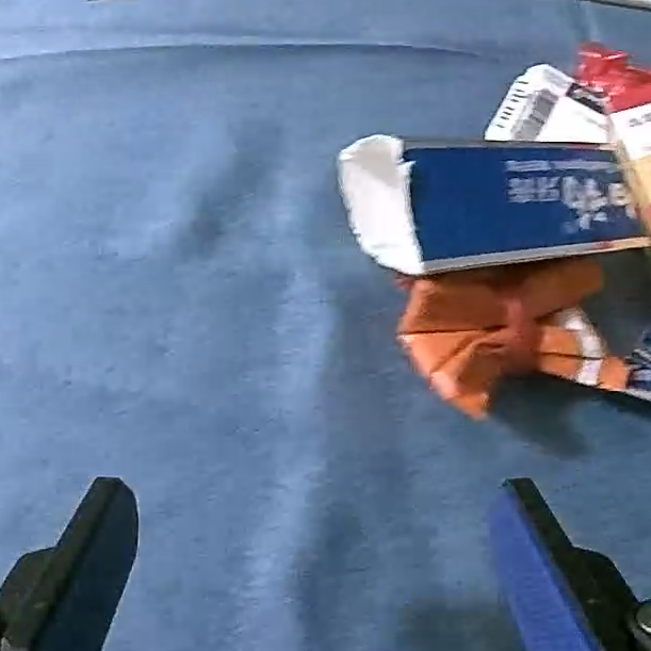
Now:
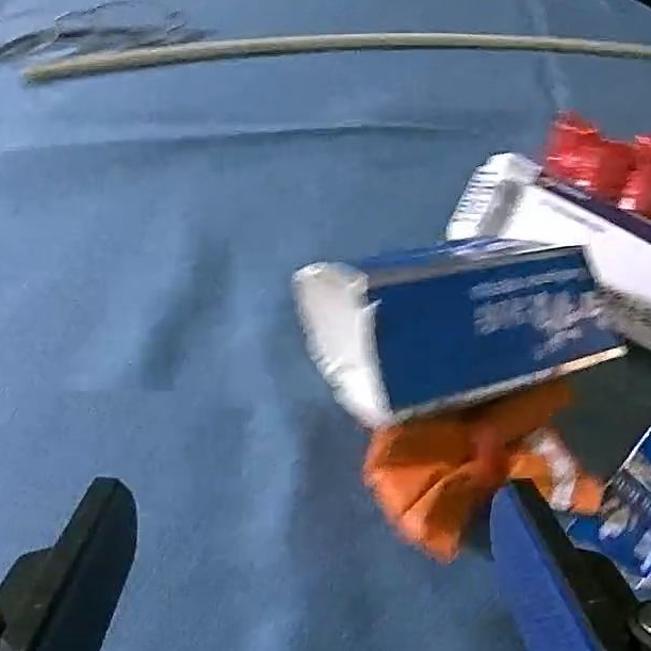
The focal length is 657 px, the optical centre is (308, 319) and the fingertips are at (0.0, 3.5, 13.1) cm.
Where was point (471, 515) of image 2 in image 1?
[500, 383]
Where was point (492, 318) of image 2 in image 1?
[525, 190]
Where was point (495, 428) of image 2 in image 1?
[526, 302]
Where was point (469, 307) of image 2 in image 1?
[503, 178]
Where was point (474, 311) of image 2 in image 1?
[508, 182]
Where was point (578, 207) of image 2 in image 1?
[607, 118]
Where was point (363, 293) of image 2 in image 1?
[399, 155]
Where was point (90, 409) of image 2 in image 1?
[128, 273]
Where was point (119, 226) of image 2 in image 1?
[165, 117]
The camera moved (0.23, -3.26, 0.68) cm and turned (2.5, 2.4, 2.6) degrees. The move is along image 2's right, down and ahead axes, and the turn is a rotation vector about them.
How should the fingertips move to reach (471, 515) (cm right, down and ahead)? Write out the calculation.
Same point in image 1: (500, 383)
Lens distortion: too large to triangulate
Depth ≈ 17.8 cm
Right of the camera ≈ 4.7 cm
Down from the camera ≈ 5.6 cm
From the fingertips = (right, down, depth) − fingertips = (4.7, 5.6, 17.8) − (0.0, 3.5, 13.1) = (4.7, 2.1, 4.7) cm
Between the fingers? no
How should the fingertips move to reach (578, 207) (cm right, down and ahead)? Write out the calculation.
Same point in image 1: (607, 118)
Lens distortion: too large to triangulate
Depth ≈ 23.8 cm
Right of the camera ≈ 10.5 cm
Down from the camera ≈ -4.4 cm
From the fingertips = (right, down, depth) − fingertips = (10.5, -4.4, 23.8) − (0.0, 3.5, 13.1) = (10.5, -7.9, 10.7) cm
Between the fingers? no
